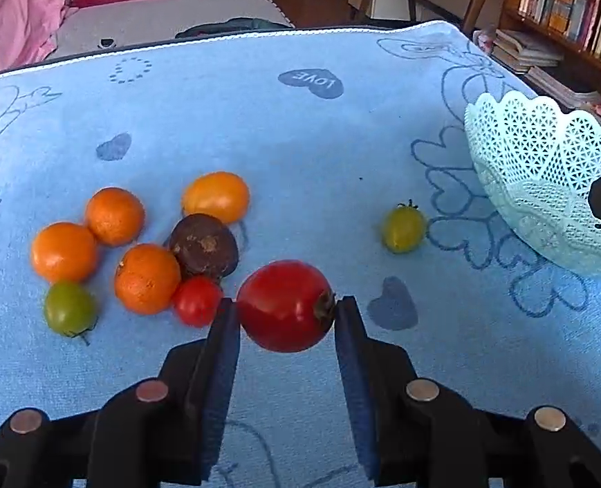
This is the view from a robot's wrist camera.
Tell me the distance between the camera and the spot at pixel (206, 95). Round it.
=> 39cm.
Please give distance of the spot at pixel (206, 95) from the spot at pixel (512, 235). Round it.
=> 30cm.
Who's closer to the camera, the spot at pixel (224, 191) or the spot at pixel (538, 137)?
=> The spot at pixel (224, 191).
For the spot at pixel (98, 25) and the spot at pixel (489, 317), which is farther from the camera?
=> The spot at pixel (98, 25).
